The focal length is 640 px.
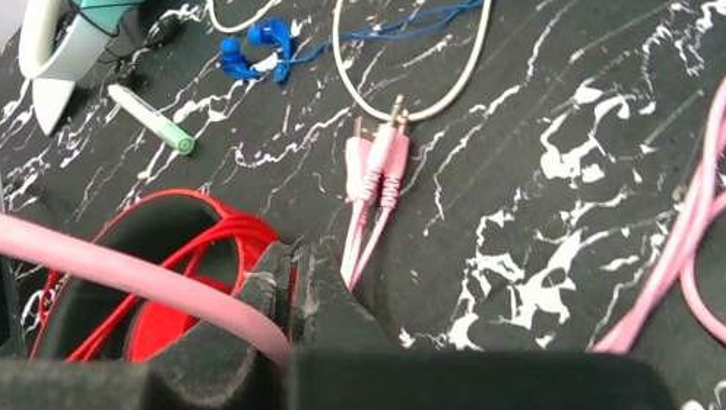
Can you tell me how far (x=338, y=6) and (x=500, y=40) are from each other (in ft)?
0.363

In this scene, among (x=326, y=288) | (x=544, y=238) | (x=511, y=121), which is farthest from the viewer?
(x=511, y=121)

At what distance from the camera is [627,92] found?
9.50 inches

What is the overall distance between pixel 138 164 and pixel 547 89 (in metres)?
0.274

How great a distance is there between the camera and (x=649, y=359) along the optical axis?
8.09 inches

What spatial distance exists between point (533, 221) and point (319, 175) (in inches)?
4.51

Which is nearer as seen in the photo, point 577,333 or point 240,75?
point 577,333

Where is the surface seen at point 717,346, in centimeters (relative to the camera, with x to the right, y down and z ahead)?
(10.6, 4.2, 19.6)

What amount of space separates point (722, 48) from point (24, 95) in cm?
56.8

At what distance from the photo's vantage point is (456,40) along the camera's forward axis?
298 millimetres

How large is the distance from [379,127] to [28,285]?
296 millimetres

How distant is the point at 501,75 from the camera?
0.907 feet

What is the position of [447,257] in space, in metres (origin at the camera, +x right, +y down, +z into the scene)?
(0.034, 0.021, 0.259)

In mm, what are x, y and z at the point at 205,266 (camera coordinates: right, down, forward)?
(-85, 32, 336)

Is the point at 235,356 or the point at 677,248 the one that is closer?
the point at 235,356

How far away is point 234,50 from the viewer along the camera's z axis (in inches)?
15.03

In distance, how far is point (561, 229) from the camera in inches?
9.31

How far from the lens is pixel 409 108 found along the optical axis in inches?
11.77

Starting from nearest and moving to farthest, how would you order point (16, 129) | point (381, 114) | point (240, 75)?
point (381, 114)
point (240, 75)
point (16, 129)

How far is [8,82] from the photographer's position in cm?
61.1

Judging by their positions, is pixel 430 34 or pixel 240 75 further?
pixel 240 75

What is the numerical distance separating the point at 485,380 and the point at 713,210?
0.205m

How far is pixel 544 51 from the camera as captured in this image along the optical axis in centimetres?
26.9
